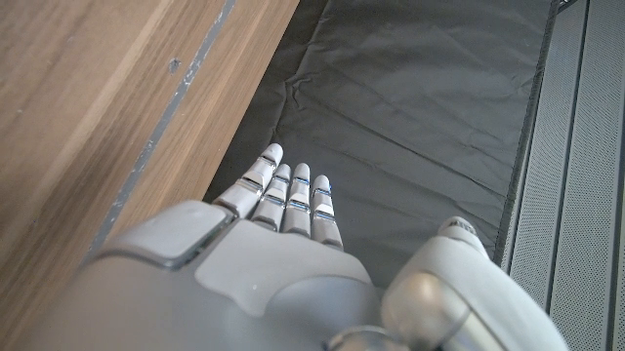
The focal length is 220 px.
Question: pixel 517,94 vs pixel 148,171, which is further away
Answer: Pixel 517,94

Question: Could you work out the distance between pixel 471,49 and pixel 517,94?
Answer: About 8.8 in

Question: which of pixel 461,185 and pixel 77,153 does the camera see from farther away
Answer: Pixel 461,185

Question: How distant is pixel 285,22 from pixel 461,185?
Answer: About 25.8 in

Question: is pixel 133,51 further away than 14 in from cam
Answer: Nope

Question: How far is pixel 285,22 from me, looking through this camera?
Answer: About 21.8 in

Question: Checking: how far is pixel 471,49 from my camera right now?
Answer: About 28.4 in

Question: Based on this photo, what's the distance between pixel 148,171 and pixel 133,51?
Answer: About 4.9 in

